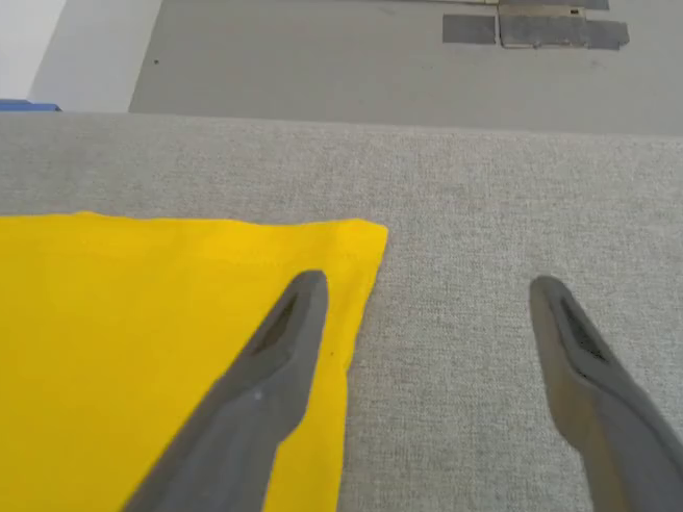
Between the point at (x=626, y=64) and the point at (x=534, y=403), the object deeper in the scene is the point at (x=626, y=64).
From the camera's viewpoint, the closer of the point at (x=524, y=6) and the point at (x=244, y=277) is the point at (x=244, y=277).
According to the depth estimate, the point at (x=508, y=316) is 18.0 centimeters from the camera.
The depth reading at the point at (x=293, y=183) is 21.6 centimeters.
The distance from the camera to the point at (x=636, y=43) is 62.4 centimeters.
